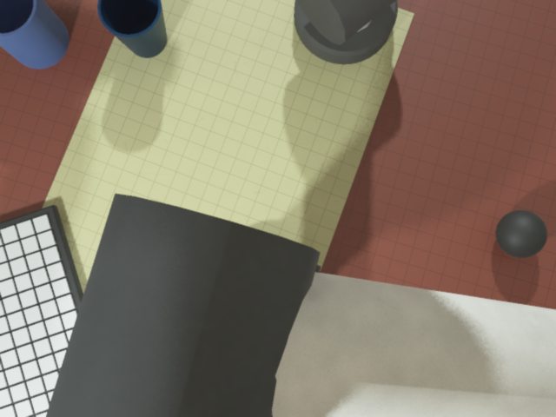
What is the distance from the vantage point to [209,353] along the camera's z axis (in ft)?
0.741

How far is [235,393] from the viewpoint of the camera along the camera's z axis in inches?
9.08

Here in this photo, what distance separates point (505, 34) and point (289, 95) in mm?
273

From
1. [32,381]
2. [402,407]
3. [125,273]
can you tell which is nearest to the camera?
[125,273]

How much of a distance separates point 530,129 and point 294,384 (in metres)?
0.555

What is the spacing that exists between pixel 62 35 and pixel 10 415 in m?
0.434

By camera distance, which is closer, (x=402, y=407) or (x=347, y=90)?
(x=402, y=407)

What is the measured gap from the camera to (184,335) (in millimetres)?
224

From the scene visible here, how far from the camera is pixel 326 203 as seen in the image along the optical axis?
679mm

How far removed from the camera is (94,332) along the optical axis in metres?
0.234

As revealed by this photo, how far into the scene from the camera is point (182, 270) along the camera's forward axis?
0.745 feet

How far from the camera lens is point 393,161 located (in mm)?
687

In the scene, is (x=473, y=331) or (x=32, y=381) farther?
(x=32, y=381)

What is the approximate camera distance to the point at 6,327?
0.646 metres

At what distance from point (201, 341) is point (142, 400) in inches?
1.24

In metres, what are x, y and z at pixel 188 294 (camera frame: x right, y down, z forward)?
(-0.035, 0.034, 0.226)

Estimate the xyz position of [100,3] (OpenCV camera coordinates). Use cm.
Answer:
(-18.8, -21.8, 61.5)

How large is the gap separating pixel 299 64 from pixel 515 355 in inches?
18.93

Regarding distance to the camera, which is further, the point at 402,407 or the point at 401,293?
the point at 401,293

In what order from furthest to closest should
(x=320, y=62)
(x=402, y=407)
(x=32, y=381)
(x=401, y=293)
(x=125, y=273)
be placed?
(x=320, y=62) > (x=32, y=381) > (x=401, y=293) > (x=402, y=407) > (x=125, y=273)

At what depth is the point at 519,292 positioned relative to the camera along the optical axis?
67.0 centimetres

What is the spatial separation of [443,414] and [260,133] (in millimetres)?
458

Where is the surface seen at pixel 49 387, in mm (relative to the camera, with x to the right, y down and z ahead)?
(-252, 197, 638)
